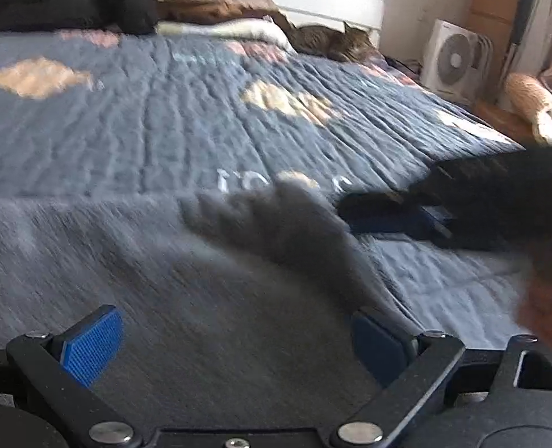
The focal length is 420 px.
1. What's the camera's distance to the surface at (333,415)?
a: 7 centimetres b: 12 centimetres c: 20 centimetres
c
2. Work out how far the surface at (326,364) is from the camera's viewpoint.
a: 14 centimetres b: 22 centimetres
b
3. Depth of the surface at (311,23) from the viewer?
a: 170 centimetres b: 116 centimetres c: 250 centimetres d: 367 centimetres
a
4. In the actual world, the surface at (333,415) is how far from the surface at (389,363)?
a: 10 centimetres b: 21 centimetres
a
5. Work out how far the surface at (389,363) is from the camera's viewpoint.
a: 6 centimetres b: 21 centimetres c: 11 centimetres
c
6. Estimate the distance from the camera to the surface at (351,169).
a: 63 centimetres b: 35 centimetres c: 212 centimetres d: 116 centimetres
a
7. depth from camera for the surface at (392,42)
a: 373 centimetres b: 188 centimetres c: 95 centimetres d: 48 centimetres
b
